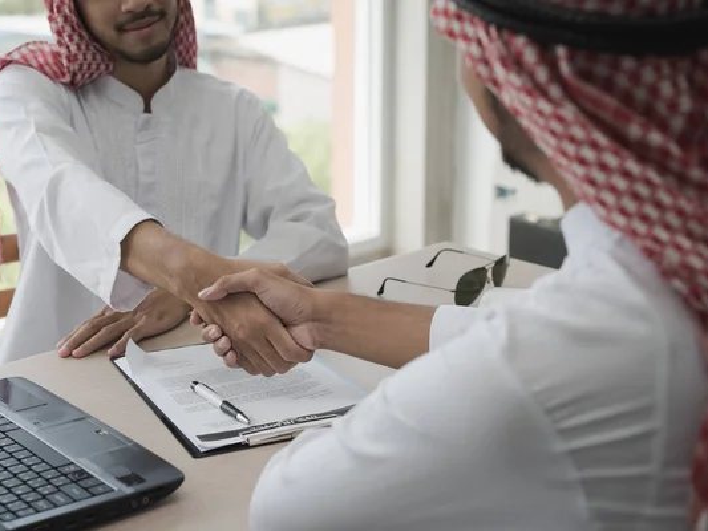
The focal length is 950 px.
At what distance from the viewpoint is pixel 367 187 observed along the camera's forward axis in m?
3.73

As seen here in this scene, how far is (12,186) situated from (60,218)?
39 centimetres

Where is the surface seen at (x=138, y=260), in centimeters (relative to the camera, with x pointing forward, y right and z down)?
(159, -36, -1)

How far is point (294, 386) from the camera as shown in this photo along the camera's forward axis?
142 centimetres

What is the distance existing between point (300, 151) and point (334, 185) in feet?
0.74

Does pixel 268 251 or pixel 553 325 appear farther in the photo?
pixel 268 251

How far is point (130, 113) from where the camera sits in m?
2.15

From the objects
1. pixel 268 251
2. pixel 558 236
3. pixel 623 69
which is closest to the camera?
pixel 623 69

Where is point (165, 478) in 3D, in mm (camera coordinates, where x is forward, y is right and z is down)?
(1086, -217, 245)

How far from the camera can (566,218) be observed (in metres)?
0.85

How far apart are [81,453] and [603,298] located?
0.68 meters

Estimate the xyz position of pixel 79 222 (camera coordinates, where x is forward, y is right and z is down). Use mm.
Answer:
(1648, -481, -76)

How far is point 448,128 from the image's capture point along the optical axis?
144 inches

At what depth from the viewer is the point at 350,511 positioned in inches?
32.4

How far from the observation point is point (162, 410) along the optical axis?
1.32 meters

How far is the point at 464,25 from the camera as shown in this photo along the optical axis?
0.82 metres

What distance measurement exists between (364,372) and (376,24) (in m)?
2.30

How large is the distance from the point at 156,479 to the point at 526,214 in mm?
2573

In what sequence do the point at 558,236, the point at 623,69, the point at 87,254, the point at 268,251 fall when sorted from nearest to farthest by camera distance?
the point at 623,69 → the point at 87,254 → the point at 268,251 → the point at 558,236

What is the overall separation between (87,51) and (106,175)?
0.27 meters

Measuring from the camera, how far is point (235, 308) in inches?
59.8

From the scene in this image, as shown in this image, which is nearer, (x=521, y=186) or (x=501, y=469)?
(x=501, y=469)

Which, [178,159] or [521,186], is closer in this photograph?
[178,159]
